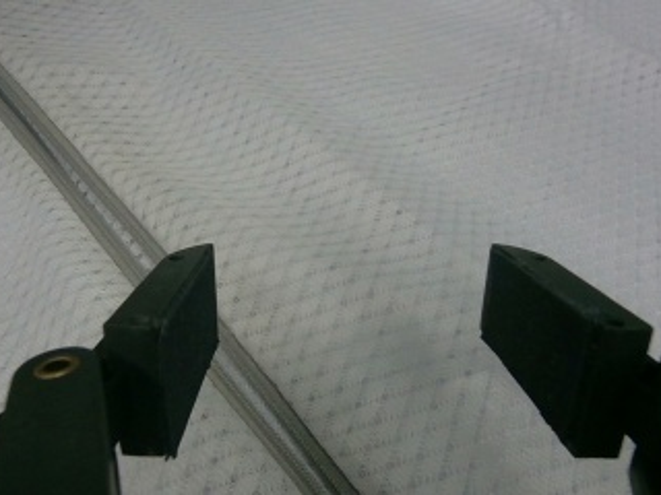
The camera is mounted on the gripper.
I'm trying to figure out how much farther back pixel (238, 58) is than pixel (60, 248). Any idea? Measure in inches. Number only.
2.0
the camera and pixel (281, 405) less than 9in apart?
yep
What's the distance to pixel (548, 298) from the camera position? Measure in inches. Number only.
3.1
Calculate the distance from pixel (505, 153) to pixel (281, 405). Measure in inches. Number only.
5.1
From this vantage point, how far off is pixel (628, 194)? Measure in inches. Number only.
6.8
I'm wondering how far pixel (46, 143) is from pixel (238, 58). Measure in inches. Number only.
3.6
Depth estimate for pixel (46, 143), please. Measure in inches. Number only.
7.2
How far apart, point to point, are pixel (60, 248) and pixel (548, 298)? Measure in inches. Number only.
6.2
